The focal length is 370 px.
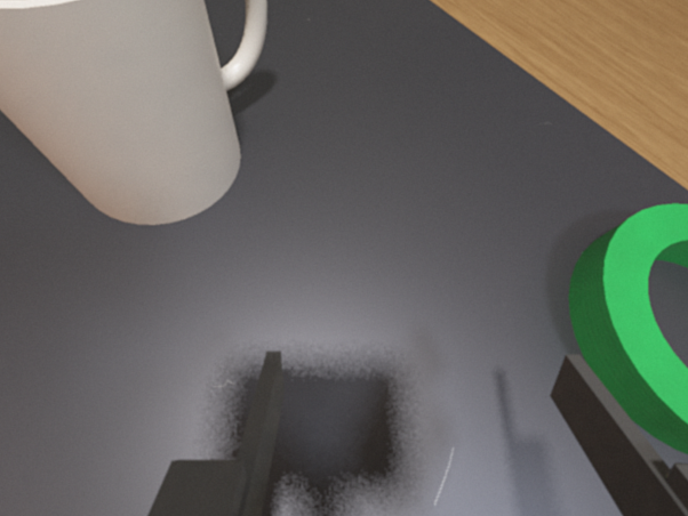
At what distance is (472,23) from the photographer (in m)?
1.34

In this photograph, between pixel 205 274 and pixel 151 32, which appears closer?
pixel 151 32

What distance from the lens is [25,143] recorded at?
19.1cm

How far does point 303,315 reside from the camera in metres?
0.17

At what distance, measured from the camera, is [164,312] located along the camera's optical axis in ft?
0.53

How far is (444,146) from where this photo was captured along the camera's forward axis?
215 mm

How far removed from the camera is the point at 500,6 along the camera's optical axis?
139.6cm

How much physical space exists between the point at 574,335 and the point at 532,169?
9.7 centimetres

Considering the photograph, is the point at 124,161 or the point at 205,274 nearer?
the point at 124,161

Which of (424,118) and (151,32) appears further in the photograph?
(424,118)

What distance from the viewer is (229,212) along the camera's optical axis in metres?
0.18

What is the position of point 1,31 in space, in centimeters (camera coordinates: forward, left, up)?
(9.2, 8.4, 5.5)

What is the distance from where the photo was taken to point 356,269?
17.8cm

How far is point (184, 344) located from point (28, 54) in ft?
0.35

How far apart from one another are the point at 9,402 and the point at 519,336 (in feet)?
0.69

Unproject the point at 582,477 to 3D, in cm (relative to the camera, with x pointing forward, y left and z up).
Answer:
(14.9, -9.6, -8.9)

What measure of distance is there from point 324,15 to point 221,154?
0.15m
